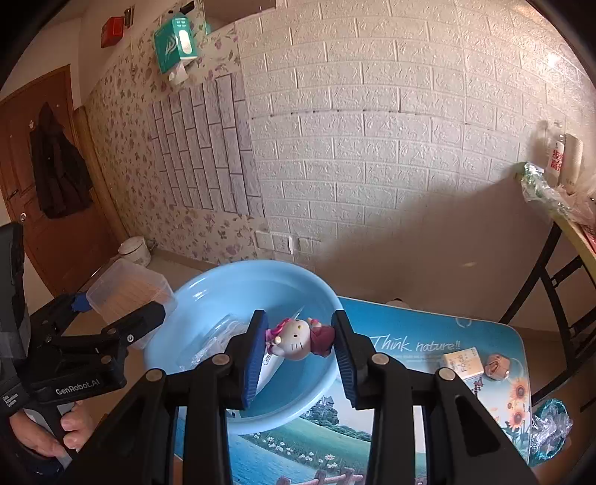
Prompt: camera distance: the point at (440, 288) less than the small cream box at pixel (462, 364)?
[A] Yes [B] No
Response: B

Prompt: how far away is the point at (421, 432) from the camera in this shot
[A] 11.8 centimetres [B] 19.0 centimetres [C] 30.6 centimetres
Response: B

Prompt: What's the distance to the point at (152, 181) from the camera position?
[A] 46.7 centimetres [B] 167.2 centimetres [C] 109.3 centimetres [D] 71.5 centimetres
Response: C

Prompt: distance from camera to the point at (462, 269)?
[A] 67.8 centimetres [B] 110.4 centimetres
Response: A

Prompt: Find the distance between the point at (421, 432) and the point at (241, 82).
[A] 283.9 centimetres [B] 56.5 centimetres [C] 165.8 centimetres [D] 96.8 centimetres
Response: D

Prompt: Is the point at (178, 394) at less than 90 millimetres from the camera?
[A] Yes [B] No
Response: A

